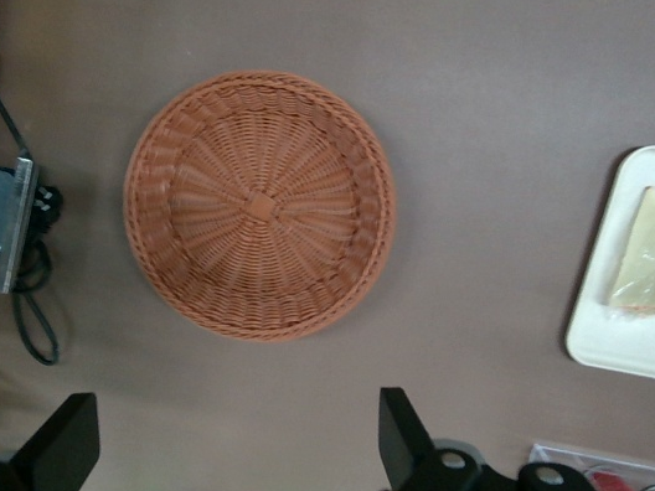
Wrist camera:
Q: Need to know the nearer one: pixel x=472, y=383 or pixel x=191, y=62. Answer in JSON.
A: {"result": "pixel x=191, y=62"}
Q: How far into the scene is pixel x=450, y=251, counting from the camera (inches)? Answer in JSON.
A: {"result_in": 22.7}
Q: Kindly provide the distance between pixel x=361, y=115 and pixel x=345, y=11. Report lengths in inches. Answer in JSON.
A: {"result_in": 4.5}
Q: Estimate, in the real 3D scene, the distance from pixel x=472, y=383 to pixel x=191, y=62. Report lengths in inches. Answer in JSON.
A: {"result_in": 20.2}
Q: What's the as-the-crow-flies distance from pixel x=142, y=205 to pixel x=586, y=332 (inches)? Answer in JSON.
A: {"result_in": 21.3}
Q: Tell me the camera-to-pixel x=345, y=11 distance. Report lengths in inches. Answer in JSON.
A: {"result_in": 20.5}
